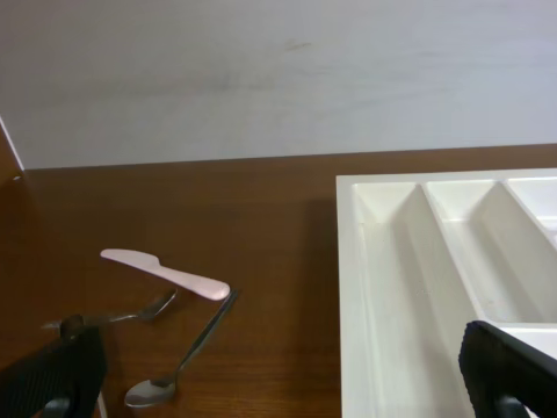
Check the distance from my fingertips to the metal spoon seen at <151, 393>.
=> 219 millimeters.
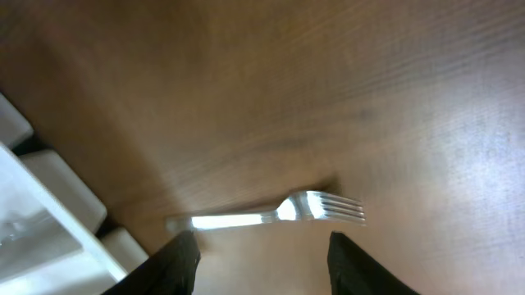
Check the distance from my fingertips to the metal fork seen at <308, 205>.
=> 135 millimeters.
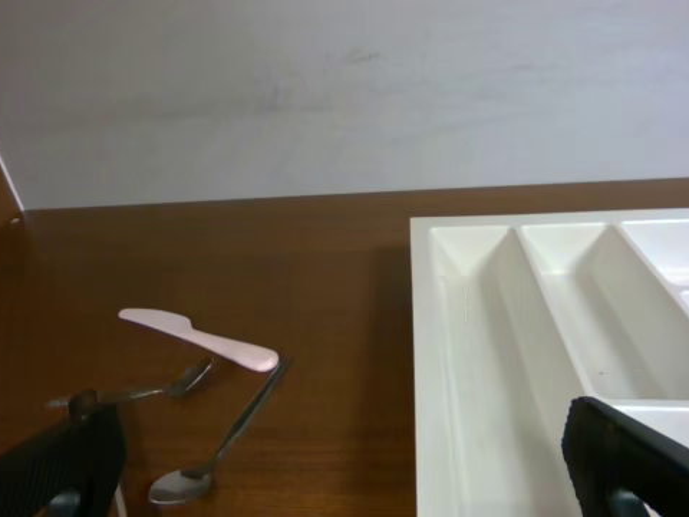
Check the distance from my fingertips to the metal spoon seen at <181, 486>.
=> 219 millimeters.
